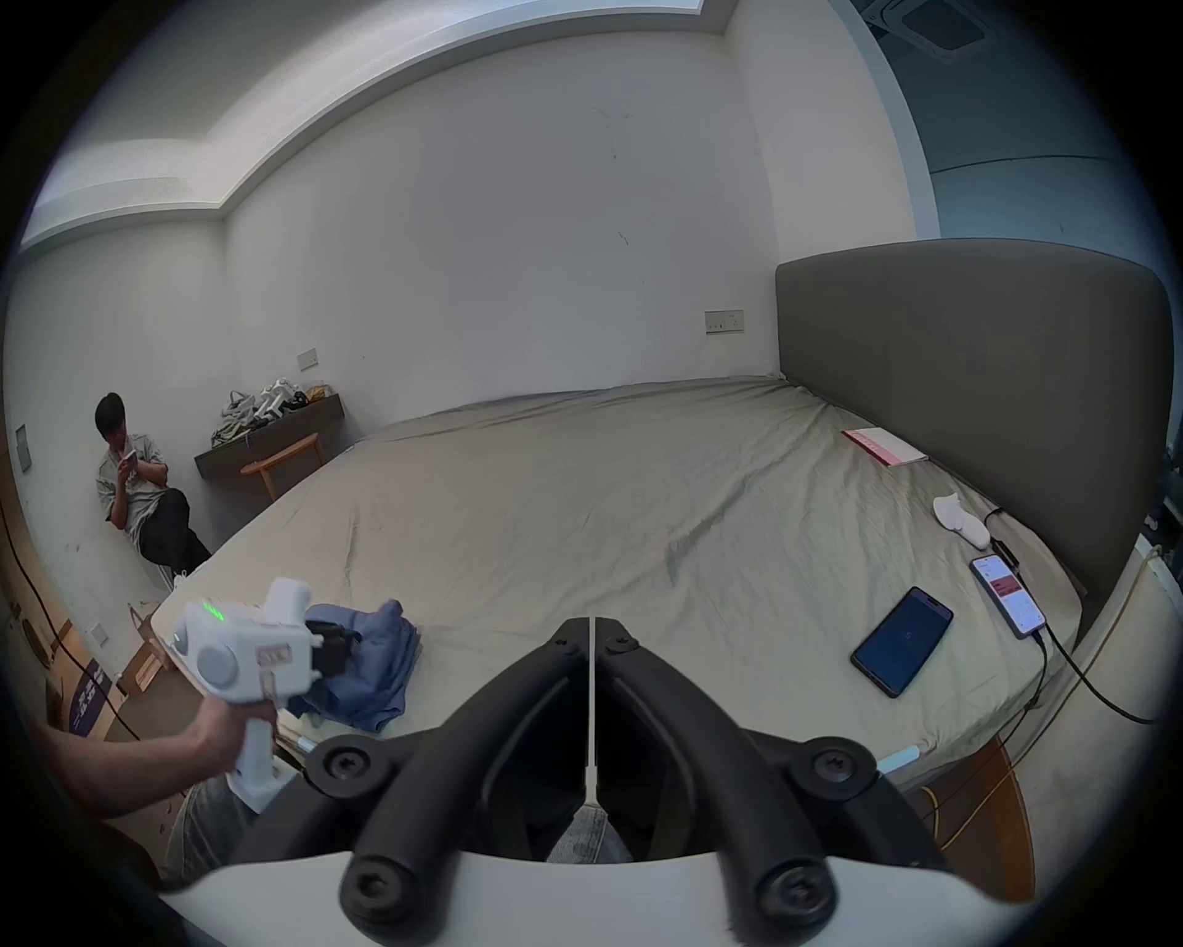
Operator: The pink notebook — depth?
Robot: 63.3 cm
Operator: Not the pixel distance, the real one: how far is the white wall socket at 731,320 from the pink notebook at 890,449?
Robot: 93.5 cm
